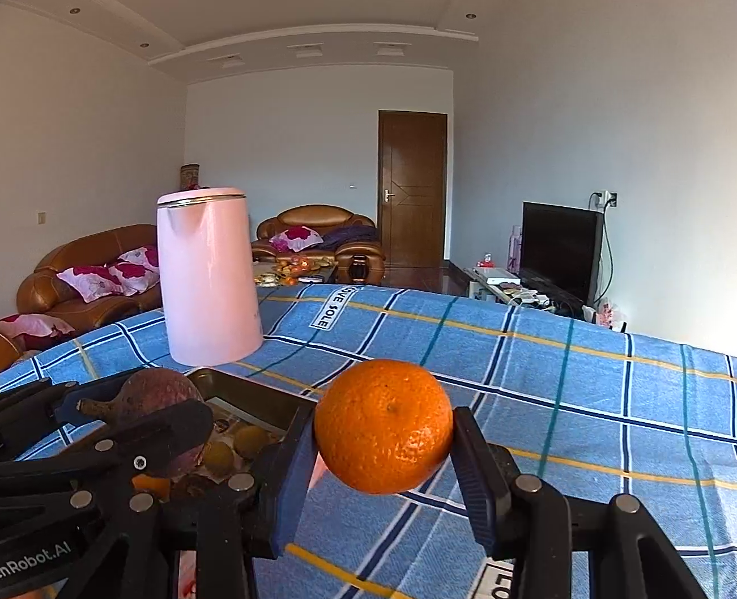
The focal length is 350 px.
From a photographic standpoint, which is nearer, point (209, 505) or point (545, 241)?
point (209, 505)

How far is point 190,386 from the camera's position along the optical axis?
13.4 centimetres

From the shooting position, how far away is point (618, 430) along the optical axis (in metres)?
0.253

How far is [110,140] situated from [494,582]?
3994 mm

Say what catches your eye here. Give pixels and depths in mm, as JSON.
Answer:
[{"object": "blue plaid cloth", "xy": [576, 445], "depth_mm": 246}]

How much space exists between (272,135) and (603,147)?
3.743m

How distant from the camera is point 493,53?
8.252 ft

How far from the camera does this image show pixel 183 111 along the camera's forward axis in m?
3.741

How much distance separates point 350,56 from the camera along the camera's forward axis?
3504 millimetres

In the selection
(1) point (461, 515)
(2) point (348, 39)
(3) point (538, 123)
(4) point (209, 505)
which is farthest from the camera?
(2) point (348, 39)

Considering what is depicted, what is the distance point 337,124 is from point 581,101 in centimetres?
315.0

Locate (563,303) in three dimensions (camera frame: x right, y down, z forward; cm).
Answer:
(92.9, 0.6, 147.5)

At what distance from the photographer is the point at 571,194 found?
66.86 inches

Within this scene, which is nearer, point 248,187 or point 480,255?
point 480,255

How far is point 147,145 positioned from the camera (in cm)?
311.6

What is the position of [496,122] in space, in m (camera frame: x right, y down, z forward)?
(1.129, -1.622, 2.702)

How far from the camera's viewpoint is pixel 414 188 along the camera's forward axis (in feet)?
14.086

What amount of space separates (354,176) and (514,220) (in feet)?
7.521
